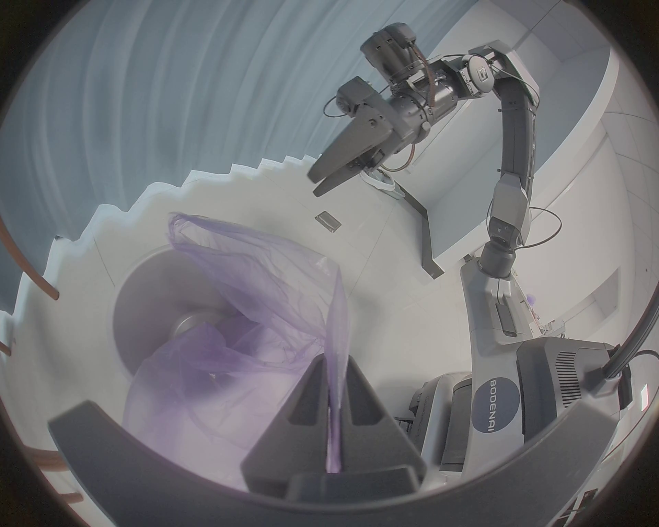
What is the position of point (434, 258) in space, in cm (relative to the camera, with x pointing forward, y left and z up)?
(104.0, -67.8, 3.7)

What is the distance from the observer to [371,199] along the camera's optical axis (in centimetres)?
128.0

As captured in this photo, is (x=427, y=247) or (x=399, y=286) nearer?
(x=399, y=286)

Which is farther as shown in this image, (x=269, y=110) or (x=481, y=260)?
(x=269, y=110)

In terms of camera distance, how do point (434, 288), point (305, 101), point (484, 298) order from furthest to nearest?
point (434, 288)
point (305, 101)
point (484, 298)

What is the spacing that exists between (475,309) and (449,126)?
1.92 metres

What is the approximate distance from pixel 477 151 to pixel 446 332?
1.75 meters

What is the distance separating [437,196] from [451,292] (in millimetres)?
1114

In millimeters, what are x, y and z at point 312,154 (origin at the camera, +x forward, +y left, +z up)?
(1107, 117, 752)

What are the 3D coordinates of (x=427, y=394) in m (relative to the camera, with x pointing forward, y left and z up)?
(0.366, -0.261, -0.346)

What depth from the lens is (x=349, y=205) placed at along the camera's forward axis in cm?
105.8

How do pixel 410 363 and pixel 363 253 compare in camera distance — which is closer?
pixel 410 363

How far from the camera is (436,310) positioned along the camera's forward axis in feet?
2.92

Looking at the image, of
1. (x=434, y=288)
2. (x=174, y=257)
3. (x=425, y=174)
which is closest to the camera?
(x=174, y=257)

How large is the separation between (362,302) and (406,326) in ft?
0.81

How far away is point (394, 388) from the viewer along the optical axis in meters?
0.51

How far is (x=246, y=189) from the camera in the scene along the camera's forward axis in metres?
0.73

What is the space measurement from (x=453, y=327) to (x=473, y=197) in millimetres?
936

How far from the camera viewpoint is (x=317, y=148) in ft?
3.58

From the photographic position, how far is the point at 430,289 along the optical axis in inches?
38.57

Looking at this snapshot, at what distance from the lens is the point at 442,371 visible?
0.65 meters

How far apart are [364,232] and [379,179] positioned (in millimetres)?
903

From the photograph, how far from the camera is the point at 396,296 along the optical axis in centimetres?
79.3
